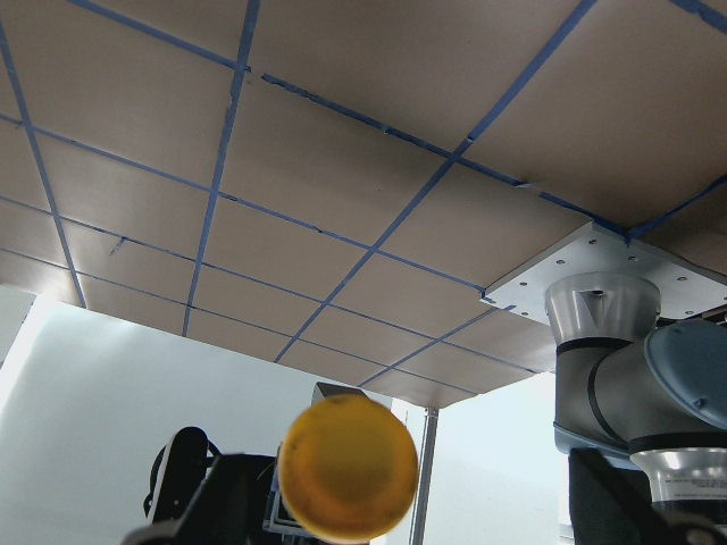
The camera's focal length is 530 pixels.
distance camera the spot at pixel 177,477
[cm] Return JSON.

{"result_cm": 30.5}

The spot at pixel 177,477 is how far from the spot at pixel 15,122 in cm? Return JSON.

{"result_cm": 56.3}

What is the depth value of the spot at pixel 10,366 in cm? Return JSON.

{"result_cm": 186.1}

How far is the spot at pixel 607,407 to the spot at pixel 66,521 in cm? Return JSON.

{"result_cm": 190.2}

